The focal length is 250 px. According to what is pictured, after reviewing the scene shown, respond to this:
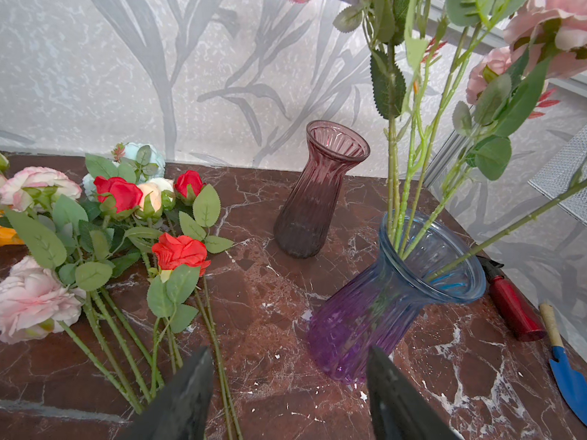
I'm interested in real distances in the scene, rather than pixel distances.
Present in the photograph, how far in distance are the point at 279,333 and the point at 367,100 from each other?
0.56 meters

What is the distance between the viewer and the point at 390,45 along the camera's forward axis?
17.2 centimetres

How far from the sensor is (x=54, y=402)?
9.78 inches

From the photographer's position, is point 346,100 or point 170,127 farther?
point 346,100

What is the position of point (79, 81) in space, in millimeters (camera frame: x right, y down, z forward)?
(-388, -234, 437)

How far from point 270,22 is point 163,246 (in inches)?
16.74

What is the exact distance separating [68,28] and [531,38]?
607 millimetres

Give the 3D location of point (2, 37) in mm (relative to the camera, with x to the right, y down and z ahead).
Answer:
(-452, -265, 372)

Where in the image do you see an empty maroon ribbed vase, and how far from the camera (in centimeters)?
(314, 194), 38.7 centimeters

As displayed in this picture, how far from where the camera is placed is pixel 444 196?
25.3 centimetres

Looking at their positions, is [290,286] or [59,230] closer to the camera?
[59,230]

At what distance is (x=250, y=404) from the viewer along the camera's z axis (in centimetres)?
29.6

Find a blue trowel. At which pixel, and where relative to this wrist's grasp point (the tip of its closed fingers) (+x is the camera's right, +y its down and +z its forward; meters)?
(571,384), offset (0.494, 0.222, 0.354)

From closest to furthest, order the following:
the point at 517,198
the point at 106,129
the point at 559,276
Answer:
the point at 106,129
the point at 559,276
the point at 517,198

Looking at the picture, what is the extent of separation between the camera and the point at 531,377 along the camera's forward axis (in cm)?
44.3

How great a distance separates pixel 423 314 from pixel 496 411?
151 mm

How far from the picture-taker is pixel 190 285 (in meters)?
0.34

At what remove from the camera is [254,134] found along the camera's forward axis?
602 mm

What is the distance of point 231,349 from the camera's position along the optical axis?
12.99 inches
